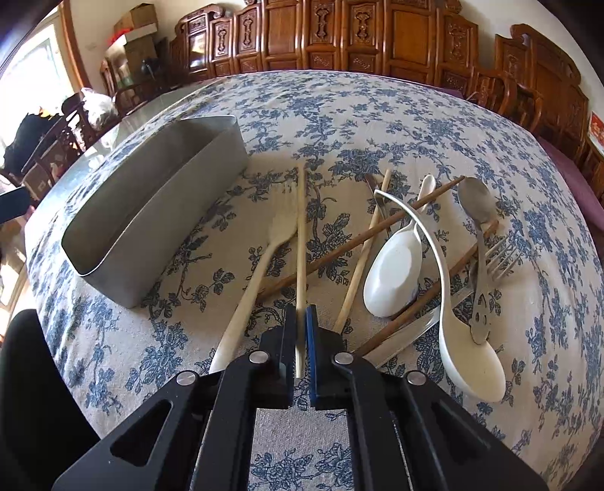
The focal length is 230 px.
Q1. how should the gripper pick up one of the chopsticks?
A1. pinch it gently across its middle

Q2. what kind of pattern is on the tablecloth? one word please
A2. floral

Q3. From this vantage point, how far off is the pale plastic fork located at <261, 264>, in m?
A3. ~0.159 m

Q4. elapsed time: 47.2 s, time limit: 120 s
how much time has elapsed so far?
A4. 47.2 seconds

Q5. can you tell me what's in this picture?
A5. a robot gripper reaches over a table with a blue and white patterned cloth, where spoons, forks and chopsticks are scattered near an empty gray container.

